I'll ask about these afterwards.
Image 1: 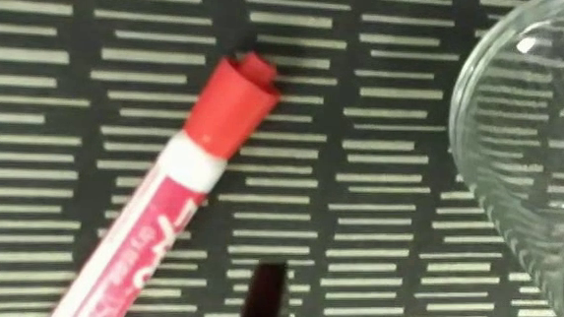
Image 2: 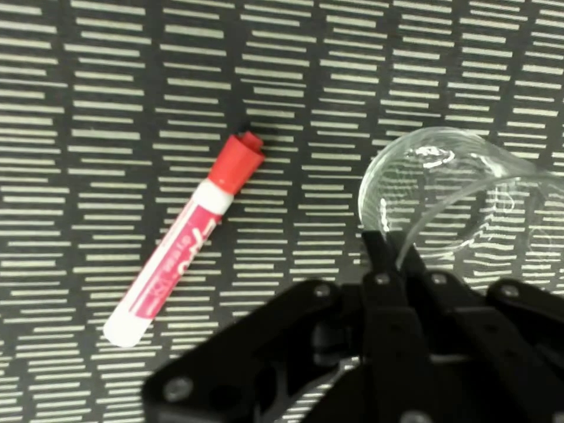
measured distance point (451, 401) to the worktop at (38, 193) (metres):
0.190
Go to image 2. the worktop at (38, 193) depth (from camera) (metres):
0.200
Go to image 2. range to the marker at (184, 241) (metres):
0.201
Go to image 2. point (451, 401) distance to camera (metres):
0.082
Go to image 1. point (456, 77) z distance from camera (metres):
0.213
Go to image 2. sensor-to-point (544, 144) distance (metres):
0.231
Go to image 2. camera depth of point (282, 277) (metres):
0.235
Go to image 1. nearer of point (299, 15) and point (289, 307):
point (299, 15)
